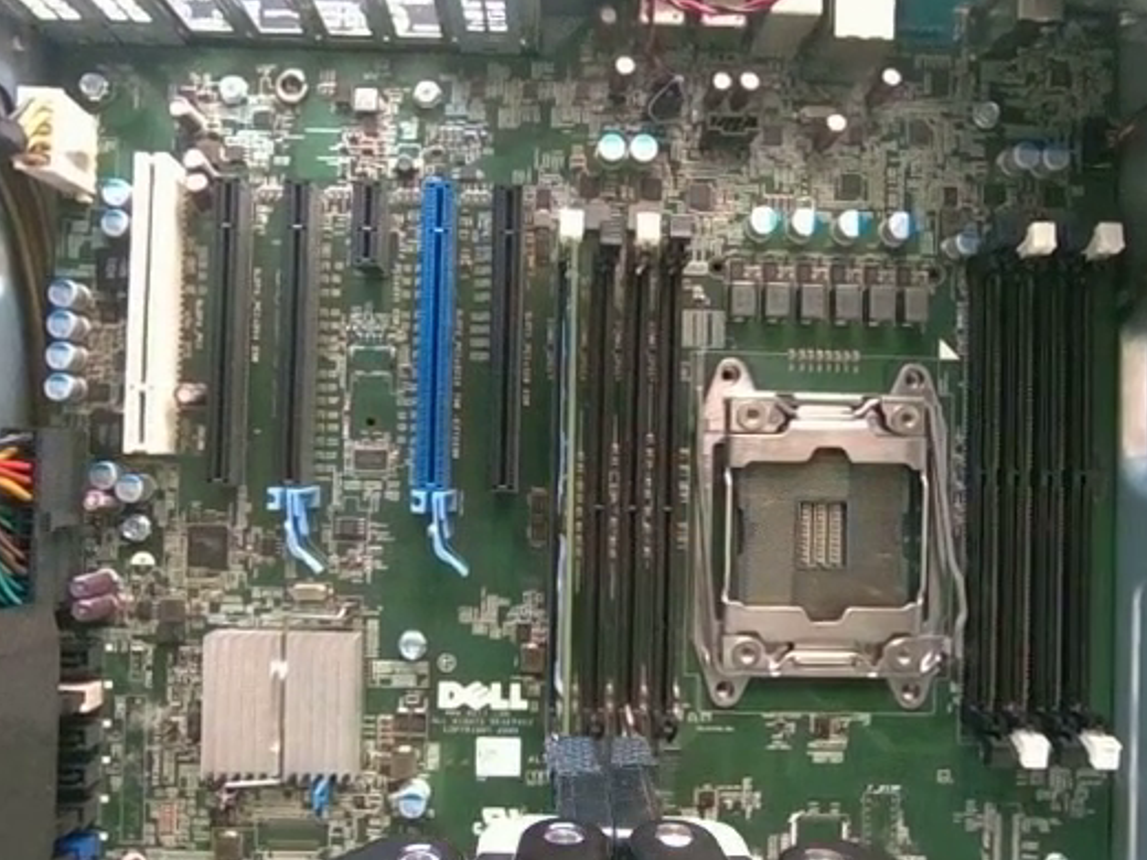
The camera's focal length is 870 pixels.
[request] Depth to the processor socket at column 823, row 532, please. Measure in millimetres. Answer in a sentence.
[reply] The z-distance from the camera to the processor socket at column 823, row 532 is 260 millimetres.
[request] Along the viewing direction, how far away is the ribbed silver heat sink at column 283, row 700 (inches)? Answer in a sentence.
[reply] From the viewpoint of this photo, the ribbed silver heat sink at column 283, row 700 is 9.9 inches away.
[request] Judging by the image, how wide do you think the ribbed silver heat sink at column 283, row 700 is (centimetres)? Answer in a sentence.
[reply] The ribbed silver heat sink at column 283, row 700 is approximately 4.5 centimetres in width.
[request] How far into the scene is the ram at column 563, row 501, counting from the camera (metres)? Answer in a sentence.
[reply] The range from the camera to the ram at column 563, row 501 is 0.257 metres.
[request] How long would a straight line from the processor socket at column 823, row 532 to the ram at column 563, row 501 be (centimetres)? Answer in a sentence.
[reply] A string stretched from the processor socket at column 823, row 532 to the ram at column 563, row 501 would measure 7.9 centimetres.
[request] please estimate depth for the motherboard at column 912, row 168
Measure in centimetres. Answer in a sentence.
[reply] Along the camera's viewing axis, the motherboard at column 912, row 168 is 26.6 centimetres out.
